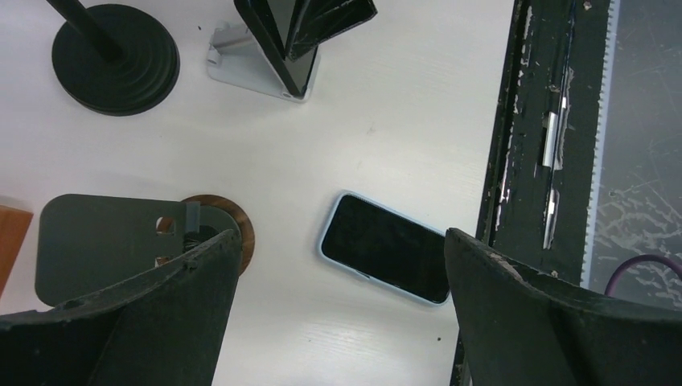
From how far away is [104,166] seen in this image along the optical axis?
0.334 m

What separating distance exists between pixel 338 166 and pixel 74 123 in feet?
0.859

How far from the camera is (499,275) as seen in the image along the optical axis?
0.095m

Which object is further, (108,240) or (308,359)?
(308,359)

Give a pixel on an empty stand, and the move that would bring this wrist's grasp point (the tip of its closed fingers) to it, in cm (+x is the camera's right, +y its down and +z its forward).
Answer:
[105,241], offset (-15.5, 1.2, 7.5)

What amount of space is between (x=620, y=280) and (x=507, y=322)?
1.411 feet

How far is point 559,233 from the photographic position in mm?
402

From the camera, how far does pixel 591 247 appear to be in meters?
0.407

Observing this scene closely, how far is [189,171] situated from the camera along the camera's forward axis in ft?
1.138

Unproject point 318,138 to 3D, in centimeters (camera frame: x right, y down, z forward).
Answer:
(-2.9, -5.9, 37.3)

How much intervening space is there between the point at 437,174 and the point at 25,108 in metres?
0.418

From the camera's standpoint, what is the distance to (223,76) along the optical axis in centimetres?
36.3

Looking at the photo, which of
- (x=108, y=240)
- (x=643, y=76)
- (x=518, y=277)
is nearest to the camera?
(x=518, y=277)

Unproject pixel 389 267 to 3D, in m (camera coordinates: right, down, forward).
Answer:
(0.044, 0.075, 0.357)

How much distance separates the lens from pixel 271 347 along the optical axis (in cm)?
33.9

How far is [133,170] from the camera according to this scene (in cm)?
33.9

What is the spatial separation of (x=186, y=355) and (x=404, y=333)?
0.993 feet

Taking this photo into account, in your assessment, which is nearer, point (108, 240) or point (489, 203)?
point (108, 240)
